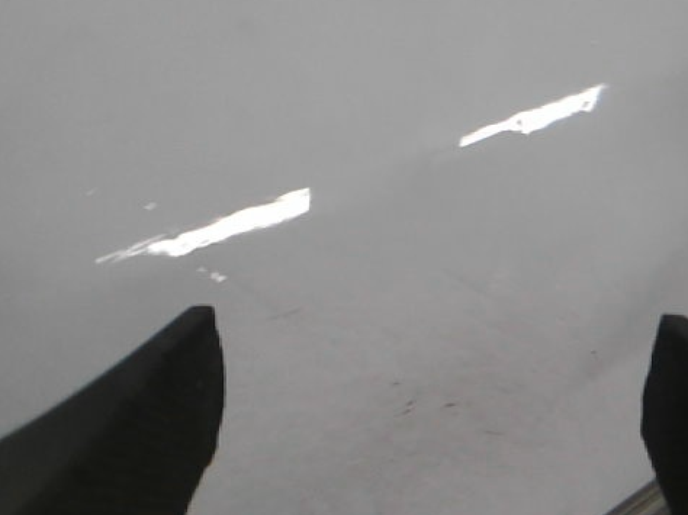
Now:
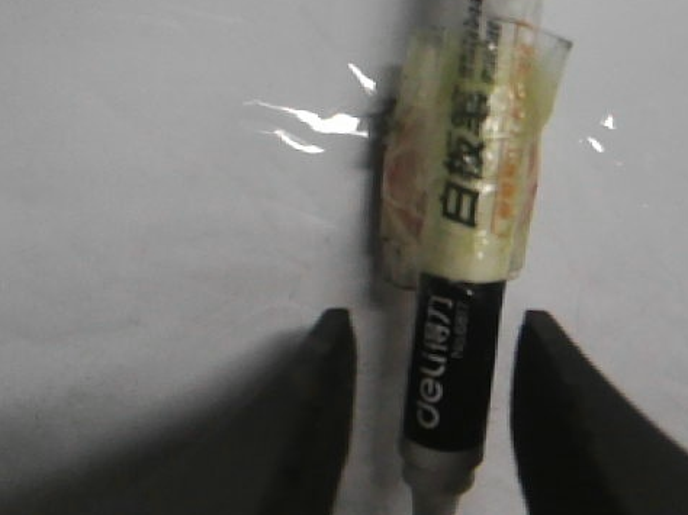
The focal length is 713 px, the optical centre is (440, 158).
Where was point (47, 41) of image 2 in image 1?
[64, 362]
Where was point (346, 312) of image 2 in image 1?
on the gripper
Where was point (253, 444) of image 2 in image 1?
on the gripper
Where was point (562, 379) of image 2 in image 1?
on the gripper
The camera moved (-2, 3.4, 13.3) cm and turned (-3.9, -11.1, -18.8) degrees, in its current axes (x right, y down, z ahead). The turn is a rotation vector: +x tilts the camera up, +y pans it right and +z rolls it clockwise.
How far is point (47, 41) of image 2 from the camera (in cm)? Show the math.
Match in image 1: (64, 362)
Lens distortion: small
With the camera's turn undone = (64, 362) rotated by (3.9, 11.1, 18.8) degrees = (194, 199)
Parallax in y = 199 - 41 = 158 px
Pixels from centre = 199 - 158 = 41 px
Depth = (focal length × move down - pixels from centre × move ahead) / parallax = (713 × 3.4 - 41 × 13.3) / 158 = (2424.2 - 545.3) / 158 = 1878.9 / 158 = 11.9 cm
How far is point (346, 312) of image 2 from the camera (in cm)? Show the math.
Match in image 1: it moves with the camera, so can't triangulate
Estimated depth ≈ 10.7 cm
